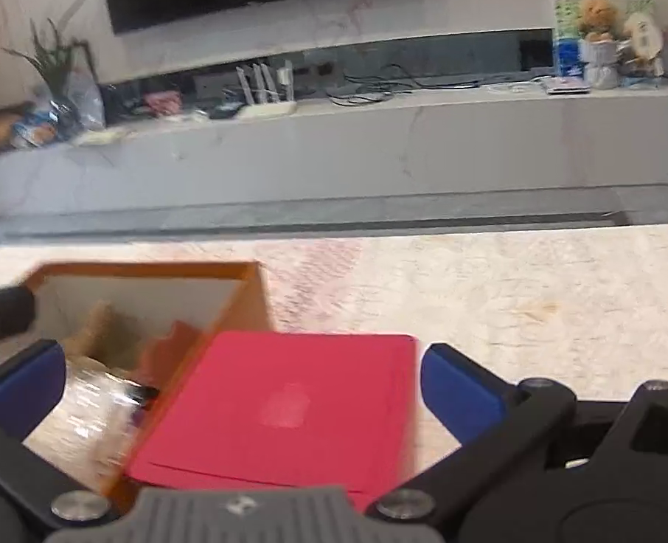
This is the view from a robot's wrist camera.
How far into the scene is the pink mat at x=290, y=408, counting from the camera?
approx. 10.4 inches
Estimate the real-world distance between the pink mat at x=290, y=408 and the spot at pixel x=647, y=337.
approx. 13.0 inches
Pick the farther one: the spot at pixel x=625, y=215 or the spot at pixel x=647, y=337.
the spot at pixel x=625, y=215
Please compute the straight-line distance between the spot at pixel x=575, y=226 and the spot at pixel x=625, y=215.
approx. 7.7 inches
Say the depth of the spot at pixel x=505, y=329.
approx. 18.4 inches
Figure out whether the spot at pixel x=575, y=226 or the spot at pixel x=56, y=67 is nearer the camera.
the spot at pixel x=575, y=226
what depth is the spot at pixel x=444, y=271 at
approx. 22.3 inches
distance from camera to the spot at pixel x=375, y=35?
approx. 70.1 inches
